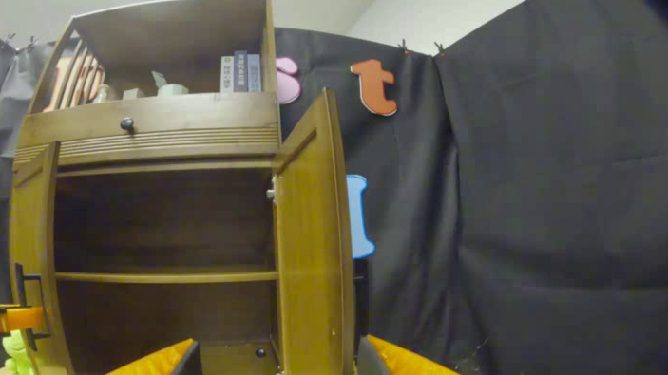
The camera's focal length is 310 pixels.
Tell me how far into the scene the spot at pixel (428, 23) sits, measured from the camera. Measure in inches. 58.3 in
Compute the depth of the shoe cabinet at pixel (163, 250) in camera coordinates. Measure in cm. 73.6 cm
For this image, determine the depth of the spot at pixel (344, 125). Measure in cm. 107.5 cm
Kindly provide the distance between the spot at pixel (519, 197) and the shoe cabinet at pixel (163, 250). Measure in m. 1.136 m
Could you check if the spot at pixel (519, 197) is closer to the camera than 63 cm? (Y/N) N
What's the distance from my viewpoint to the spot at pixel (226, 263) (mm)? 796 mm
